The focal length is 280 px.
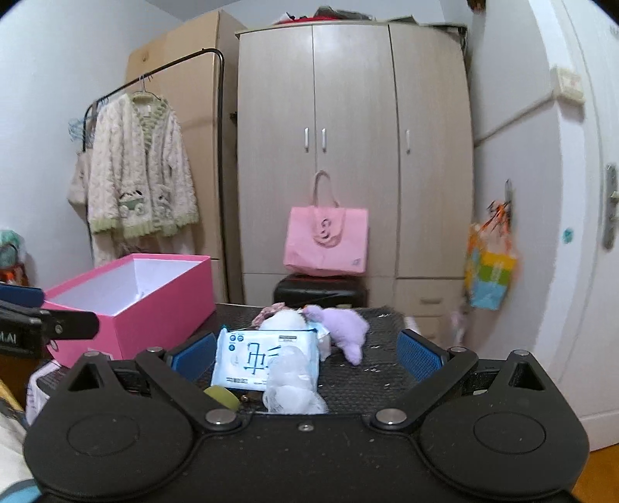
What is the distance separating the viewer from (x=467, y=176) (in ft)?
3.468

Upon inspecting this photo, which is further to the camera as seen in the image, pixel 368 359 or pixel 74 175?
pixel 74 175

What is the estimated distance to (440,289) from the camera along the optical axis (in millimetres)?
1210

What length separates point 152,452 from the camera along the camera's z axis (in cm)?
4.1

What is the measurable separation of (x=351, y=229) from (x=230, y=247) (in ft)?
2.162

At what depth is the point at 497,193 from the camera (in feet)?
2.843

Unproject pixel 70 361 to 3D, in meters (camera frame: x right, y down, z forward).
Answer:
(-0.340, 0.134, 0.299)

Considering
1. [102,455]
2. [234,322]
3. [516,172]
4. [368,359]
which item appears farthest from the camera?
[516,172]

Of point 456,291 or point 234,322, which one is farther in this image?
point 456,291

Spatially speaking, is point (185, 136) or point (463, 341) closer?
point (463, 341)

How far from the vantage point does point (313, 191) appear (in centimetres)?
117.6

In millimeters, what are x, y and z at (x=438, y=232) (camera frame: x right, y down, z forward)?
(572, -157, 1144)

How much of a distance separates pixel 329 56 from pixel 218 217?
924 mm

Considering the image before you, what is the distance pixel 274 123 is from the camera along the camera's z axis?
112.3 cm

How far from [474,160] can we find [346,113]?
0.612m

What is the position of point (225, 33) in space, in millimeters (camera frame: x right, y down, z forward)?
(-436, -1293, 1148)

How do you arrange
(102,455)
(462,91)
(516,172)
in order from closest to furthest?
(102,455), (516,172), (462,91)

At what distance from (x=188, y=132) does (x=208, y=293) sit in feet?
3.756

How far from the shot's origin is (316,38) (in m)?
0.981

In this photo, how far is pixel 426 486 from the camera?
1.42 inches

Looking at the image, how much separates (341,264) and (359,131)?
22.00 inches

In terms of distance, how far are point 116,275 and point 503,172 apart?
1183 millimetres

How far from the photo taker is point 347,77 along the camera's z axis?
40.29 inches
